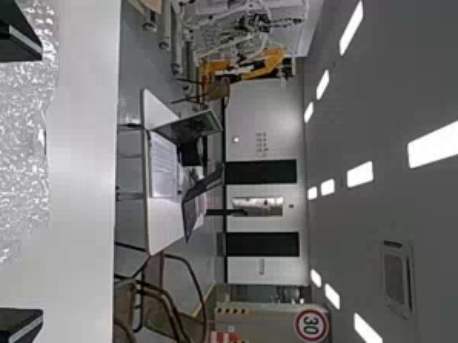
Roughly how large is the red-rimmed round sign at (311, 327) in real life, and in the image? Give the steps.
Actual size ≈ 43.2 cm
Edge pixels: (311, 309), (311, 342)
Size in pixels = 342 - 309 = 33 px
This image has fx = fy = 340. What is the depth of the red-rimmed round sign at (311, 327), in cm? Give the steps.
Distance = focal length * actual size / size in pixels = 340 * 43.2 / 33 = 445.1 cm
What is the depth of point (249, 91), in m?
7.459
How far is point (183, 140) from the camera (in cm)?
147.9
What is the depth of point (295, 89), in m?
7.409
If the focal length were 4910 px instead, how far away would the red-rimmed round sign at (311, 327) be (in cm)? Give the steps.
Distance = focal length * actual size / size in pixels = 4910 * 43.2 / 33 = 6427.6 cm
